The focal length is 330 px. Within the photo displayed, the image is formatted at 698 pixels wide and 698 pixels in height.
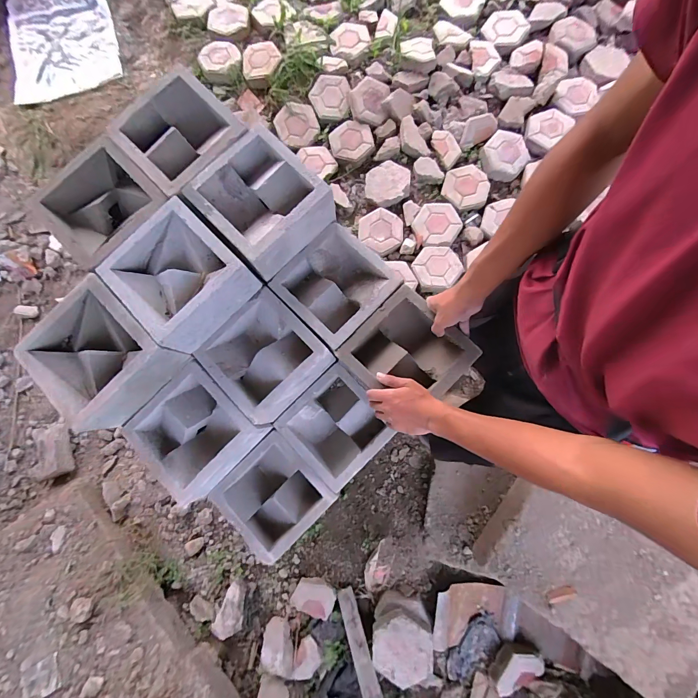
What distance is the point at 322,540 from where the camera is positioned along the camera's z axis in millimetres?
1288

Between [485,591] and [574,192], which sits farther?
[485,591]

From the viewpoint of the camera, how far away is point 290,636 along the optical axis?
3.936ft

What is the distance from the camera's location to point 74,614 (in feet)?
3.34

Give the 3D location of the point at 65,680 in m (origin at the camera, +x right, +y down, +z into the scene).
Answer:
(-0.833, 0.974, 0.964)

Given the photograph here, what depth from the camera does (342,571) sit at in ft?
4.16

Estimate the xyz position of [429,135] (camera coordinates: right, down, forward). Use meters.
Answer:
(0.371, -0.992, 1.543)

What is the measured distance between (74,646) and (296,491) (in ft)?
3.16

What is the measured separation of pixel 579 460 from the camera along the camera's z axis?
331 millimetres

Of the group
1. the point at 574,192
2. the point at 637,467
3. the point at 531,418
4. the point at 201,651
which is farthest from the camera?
the point at 201,651

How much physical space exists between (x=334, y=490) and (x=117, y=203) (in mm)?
720

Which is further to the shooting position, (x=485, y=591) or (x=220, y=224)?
(x=485, y=591)

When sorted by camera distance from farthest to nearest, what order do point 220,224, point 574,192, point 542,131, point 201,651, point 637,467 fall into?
point 542,131 → point 201,651 → point 220,224 → point 574,192 → point 637,467

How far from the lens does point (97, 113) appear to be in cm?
155.4

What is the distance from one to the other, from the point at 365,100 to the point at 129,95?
111.9 centimetres

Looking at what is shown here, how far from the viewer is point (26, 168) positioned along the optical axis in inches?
61.74

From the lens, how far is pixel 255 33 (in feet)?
5.30

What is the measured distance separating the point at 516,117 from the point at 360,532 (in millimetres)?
1954

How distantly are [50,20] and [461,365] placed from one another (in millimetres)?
2539

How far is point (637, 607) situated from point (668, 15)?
1.32 meters

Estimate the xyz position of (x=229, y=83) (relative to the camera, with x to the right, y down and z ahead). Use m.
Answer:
(-0.551, -1.220, 1.526)

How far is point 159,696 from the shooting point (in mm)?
957
